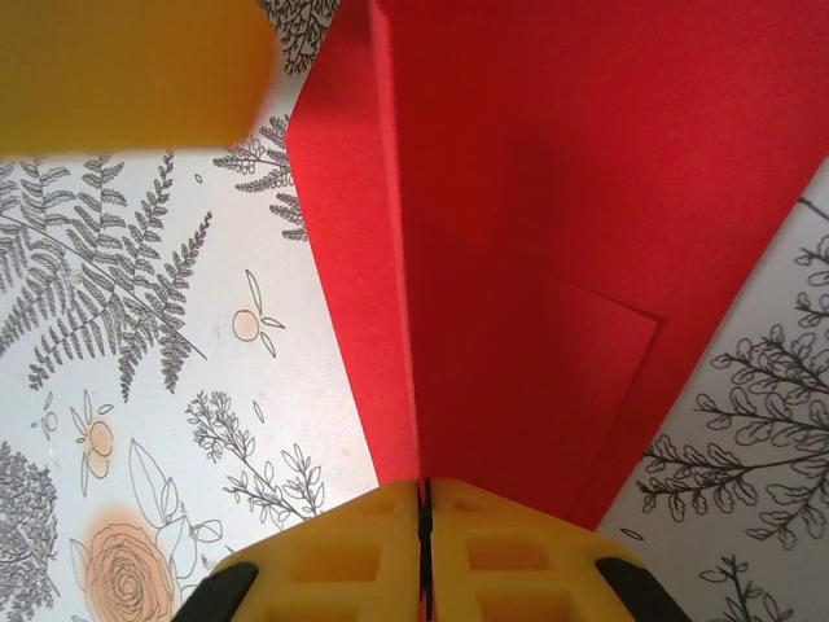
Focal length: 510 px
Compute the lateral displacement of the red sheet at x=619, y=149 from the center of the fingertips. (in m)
0.03 m to the right
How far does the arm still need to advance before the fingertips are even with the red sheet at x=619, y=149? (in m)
About 0.02 m
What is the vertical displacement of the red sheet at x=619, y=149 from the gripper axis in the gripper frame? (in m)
0.06 m up
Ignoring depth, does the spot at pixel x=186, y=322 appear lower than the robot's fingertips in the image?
No
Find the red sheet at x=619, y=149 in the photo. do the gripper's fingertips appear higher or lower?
Lower
